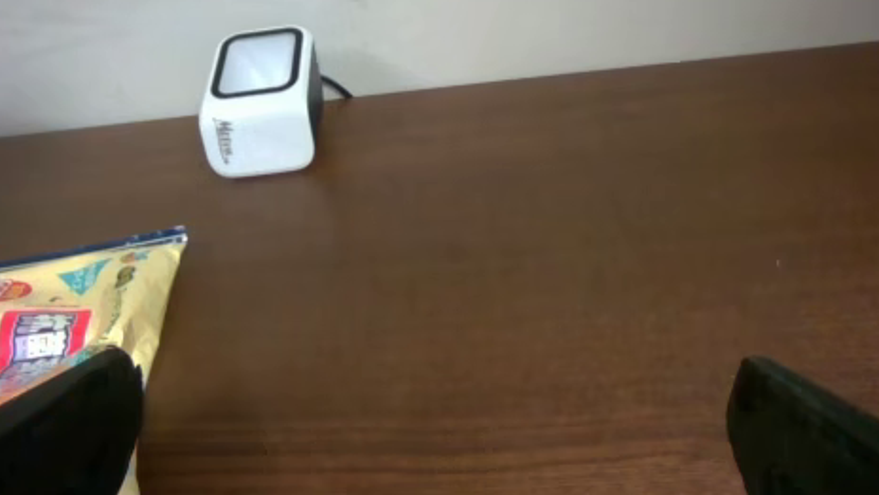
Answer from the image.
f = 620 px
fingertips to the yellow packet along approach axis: 20.8 centimeters
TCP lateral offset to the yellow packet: 21.5 centimeters to the left
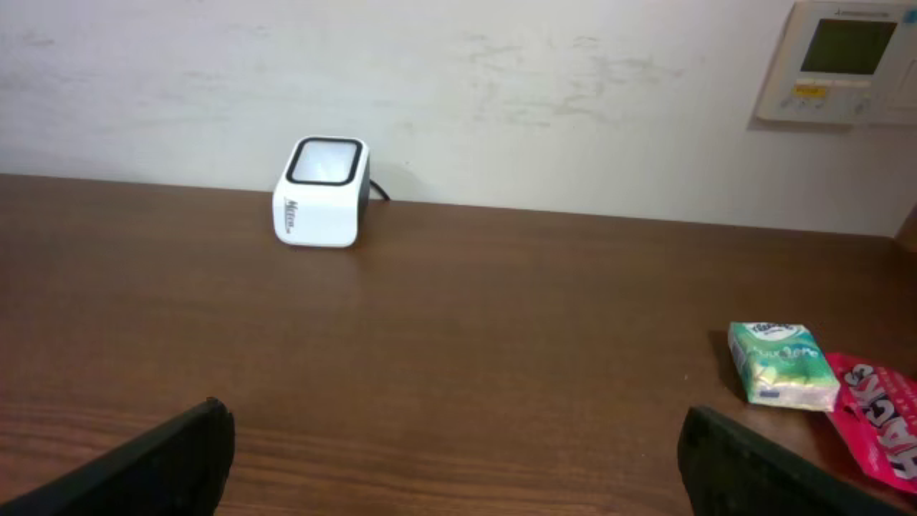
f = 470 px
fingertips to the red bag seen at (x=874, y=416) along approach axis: 15.8 centimeters
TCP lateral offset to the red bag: 27.0 centimeters to the right
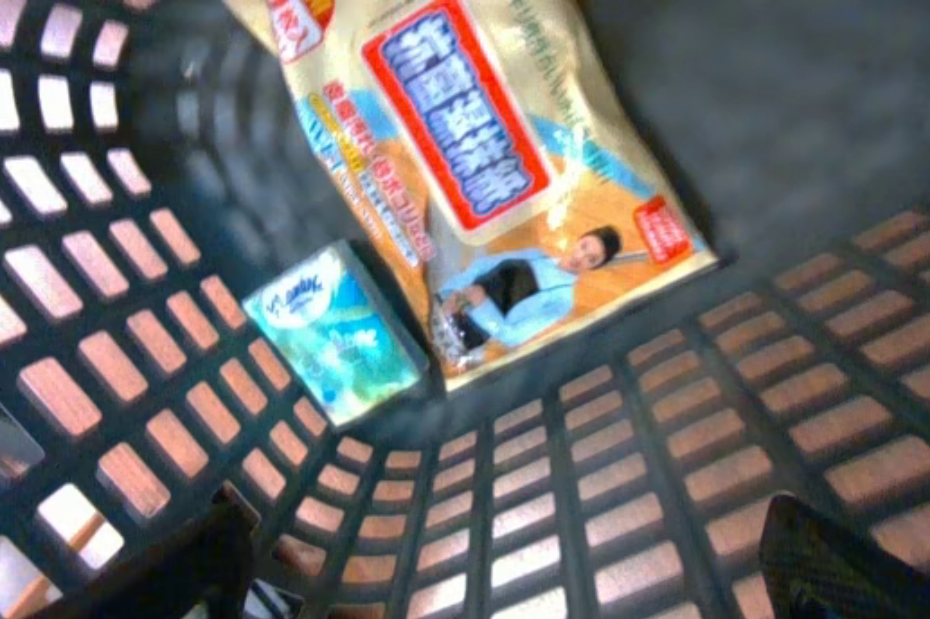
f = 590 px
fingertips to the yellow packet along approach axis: 17.6 centimeters
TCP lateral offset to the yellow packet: 1.1 centimeters to the left
